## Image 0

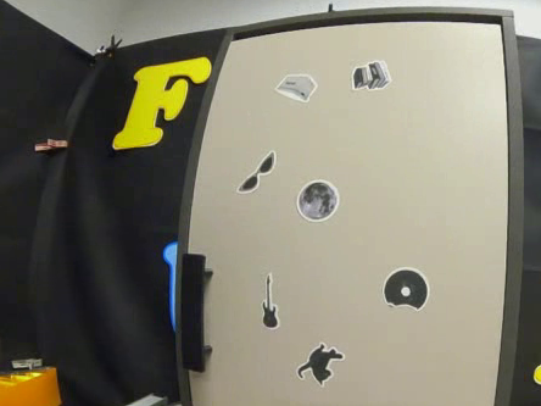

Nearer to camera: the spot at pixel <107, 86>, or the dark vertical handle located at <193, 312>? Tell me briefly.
The dark vertical handle located at <193, 312> is nearer.
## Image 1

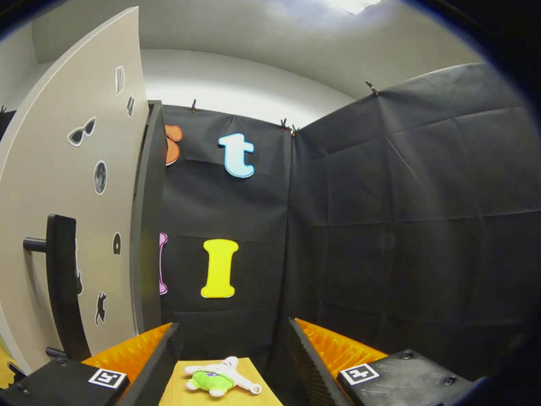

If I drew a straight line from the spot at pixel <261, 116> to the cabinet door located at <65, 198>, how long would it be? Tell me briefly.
approx 122.1 cm
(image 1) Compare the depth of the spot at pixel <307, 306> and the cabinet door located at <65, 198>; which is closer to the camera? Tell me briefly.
The cabinet door located at <65, 198> is in front.
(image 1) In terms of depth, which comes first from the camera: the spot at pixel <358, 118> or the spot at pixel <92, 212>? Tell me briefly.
The spot at pixel <92, 212> is closer to the camera.
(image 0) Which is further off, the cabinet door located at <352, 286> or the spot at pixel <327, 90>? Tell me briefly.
I'd go with the spot at pixel <327, 90>.
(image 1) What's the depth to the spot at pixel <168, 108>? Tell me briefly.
The camera is 88.5 cm from the spot at pixel <168, 108>.
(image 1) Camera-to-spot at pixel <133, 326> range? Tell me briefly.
Roughly 28.2 cm from the viewpoint.
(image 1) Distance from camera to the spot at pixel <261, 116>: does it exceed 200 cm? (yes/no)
No
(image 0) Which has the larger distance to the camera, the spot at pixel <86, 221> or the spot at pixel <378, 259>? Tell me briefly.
My answer is the spot at pixel <86, 221>.
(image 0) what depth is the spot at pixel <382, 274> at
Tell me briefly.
It's 33.6 cm away.
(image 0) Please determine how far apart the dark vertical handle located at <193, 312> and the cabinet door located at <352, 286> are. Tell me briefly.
roughly 17.5 cm
